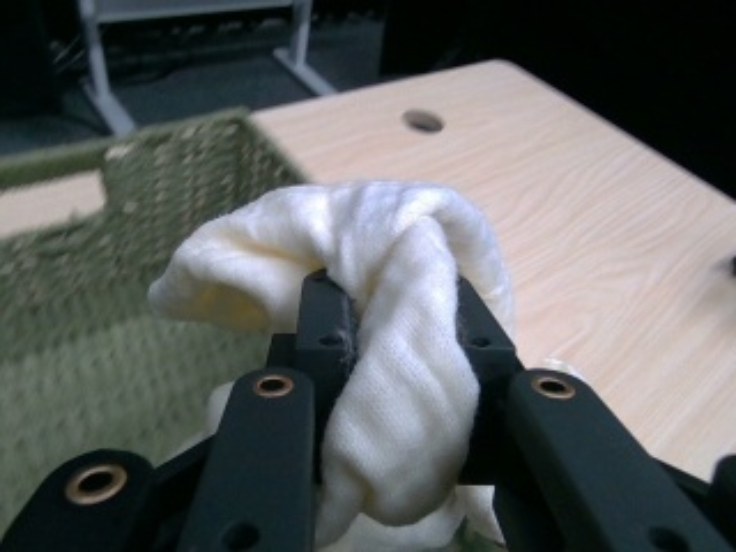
<question>how far point (514, 396) from point (387, 431)
Measure in cm. Format: JSON</question>
<answer>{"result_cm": 1.9}</answer>
<question>Along the viewing direction, how far away is point (387, 431)? Measure in cm. Format: JSON</question>
<answer>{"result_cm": 7.6}</answer>
<question>Tell me the distance between the camera and point (571, 162). Measure in cm. Format: JSON</question>
<answer>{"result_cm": 58.8}</answer>
